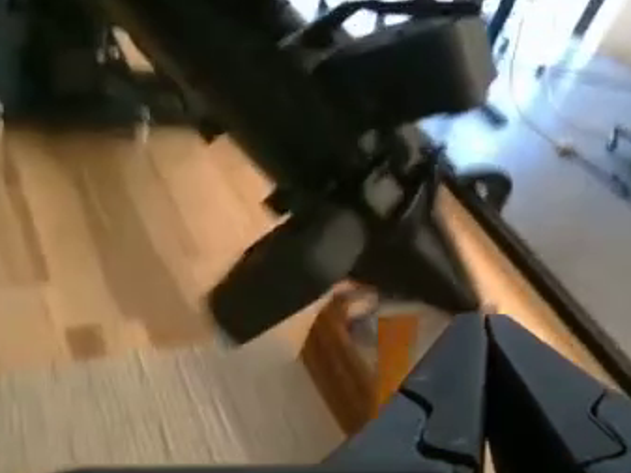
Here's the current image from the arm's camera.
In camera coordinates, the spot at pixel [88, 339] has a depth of 40 cm.
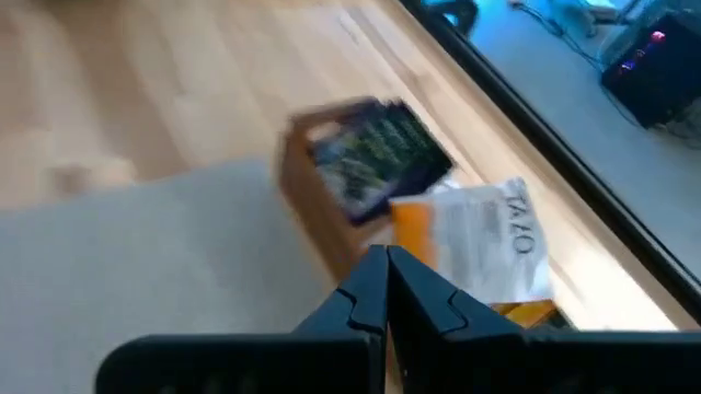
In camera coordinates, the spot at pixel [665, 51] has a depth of 220 cm.
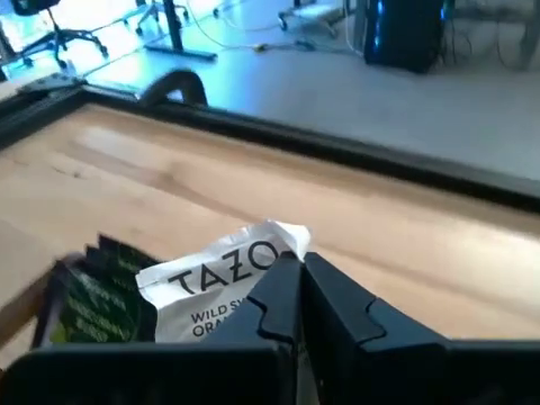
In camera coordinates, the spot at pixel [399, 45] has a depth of 261 cm.
